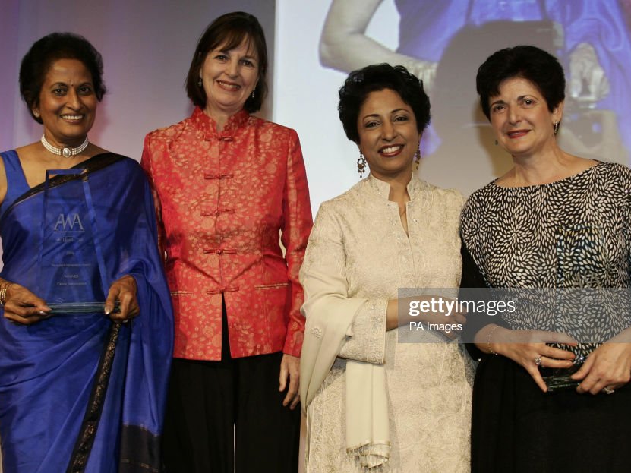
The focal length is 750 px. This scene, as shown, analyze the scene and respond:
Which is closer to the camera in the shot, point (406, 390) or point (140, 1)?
point (406, 390)

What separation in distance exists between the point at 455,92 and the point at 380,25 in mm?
423

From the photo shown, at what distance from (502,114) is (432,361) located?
0.75 meters

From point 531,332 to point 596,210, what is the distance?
0.37m

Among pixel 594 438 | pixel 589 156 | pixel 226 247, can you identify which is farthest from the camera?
pixel 589 156

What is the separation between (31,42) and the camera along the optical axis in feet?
10.8

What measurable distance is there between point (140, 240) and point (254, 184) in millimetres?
398

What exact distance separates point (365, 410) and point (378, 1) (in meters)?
1.84

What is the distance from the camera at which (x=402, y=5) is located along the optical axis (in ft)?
10.4

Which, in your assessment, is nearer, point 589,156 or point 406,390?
point 406,390

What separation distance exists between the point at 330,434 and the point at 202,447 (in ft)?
1.27

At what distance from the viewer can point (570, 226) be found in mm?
2008

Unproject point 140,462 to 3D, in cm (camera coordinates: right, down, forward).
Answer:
(-51, 66, 218)

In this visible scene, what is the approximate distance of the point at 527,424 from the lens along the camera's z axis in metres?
2.01

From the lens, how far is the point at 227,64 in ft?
7.88

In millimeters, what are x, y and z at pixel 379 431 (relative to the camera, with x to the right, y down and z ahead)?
(176, 538, 2057)

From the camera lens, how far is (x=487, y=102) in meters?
2.25

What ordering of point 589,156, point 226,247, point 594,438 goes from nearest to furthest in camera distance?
point 594,438, point 226,247, point 589,156

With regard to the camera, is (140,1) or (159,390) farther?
(140,1)

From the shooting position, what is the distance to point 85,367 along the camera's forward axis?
2235 mm

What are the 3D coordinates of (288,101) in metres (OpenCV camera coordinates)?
(-0.11, -0.57, 3.17)

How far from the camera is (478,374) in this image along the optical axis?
6.98 ft

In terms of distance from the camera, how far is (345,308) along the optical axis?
2113 millimetres
